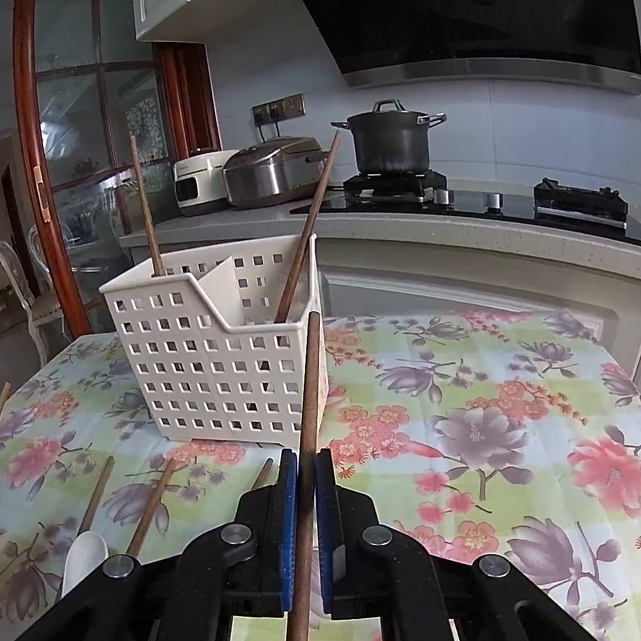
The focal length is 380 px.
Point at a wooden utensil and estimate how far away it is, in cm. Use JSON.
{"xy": [287, 293], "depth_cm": 27.4}
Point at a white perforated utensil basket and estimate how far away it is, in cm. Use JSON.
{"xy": [219, 373], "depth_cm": 26.5}
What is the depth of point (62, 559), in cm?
21.0
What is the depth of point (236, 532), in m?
0.075
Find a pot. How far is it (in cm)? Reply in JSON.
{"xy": [391, 140], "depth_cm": 73.7}
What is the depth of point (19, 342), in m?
3.045
